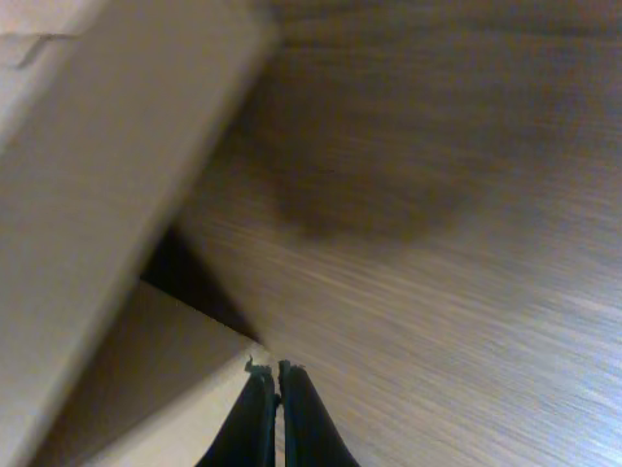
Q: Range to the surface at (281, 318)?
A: About 147 millimeters
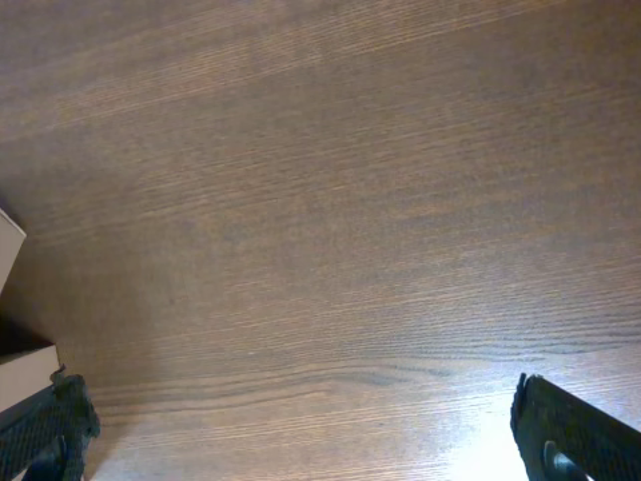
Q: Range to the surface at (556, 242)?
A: About 351 millimeters
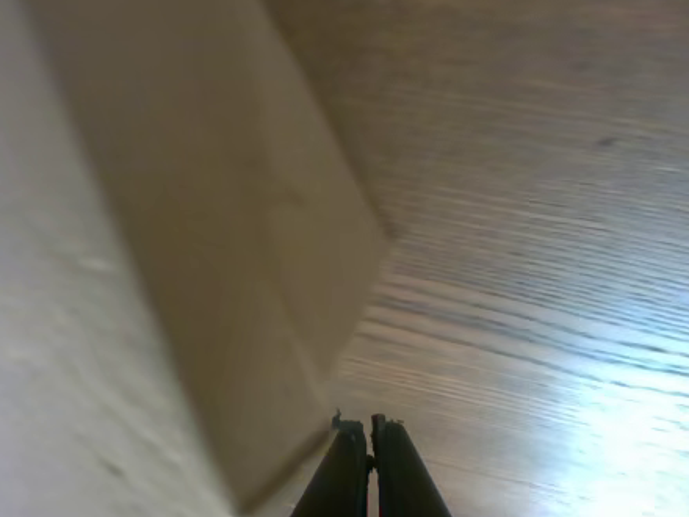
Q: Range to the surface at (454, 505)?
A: About 267 millimeters
